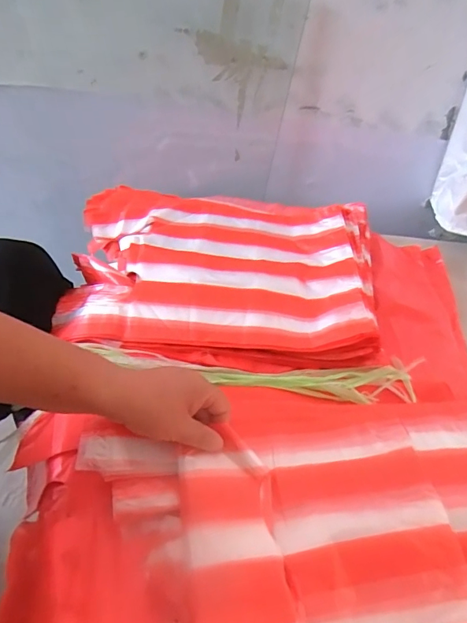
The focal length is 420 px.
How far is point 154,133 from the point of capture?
32.16 inches

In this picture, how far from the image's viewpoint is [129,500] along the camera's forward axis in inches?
16.10

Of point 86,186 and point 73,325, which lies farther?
point 86,186

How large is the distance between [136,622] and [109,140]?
781 millimetres

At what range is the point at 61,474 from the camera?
1.450ft

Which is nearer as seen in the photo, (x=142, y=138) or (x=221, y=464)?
(x=221, y=464)

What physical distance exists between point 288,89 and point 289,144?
11.5 cm

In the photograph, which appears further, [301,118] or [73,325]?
[301,118]

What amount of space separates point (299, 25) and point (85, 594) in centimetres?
77.0

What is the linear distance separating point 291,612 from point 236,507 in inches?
3.59

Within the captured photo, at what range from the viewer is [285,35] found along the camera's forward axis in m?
0.662

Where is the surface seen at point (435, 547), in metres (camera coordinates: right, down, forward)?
(0.176, 0.205, 0.394)

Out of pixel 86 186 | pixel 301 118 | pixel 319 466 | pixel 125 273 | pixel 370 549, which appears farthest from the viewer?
pixel 86 186

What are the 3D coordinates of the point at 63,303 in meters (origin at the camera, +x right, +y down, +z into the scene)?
(-0.244, -0.012, 0.595)

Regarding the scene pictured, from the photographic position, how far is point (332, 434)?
46.9 centimetres

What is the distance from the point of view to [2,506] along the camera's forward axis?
79.7 cm

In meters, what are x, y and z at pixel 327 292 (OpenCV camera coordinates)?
(0.134, -0.029, 0.612)

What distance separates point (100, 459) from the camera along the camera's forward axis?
42.3cm

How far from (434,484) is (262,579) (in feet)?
0.630

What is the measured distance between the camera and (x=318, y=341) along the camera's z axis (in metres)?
0.554

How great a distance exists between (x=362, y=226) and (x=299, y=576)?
53.1 centimetres

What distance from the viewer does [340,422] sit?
48.3 cm

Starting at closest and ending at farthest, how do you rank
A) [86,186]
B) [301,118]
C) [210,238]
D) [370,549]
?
[370,549] → [210,238] → [301,118] → [86,186]
